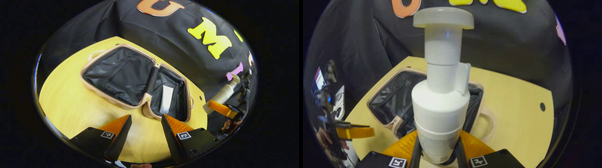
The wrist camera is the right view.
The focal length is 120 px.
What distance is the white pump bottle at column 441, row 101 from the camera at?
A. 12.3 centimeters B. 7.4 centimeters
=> B
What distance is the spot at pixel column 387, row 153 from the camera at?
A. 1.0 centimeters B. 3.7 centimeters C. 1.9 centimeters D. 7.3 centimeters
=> D
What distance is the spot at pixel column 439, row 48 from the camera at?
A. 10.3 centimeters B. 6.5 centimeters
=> B
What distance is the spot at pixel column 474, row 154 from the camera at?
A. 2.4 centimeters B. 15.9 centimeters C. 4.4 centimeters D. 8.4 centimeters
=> D
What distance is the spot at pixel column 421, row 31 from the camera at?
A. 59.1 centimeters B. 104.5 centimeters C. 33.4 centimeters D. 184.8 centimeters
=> A
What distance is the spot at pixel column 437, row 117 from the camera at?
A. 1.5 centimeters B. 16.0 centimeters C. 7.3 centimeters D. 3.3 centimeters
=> C
